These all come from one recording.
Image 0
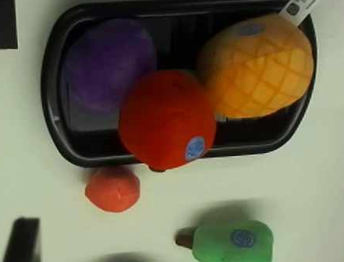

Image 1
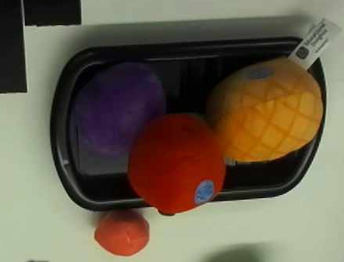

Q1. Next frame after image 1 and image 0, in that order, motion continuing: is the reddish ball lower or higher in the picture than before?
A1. higher

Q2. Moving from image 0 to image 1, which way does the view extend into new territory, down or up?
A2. up

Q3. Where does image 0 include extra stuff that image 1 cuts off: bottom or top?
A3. bottom

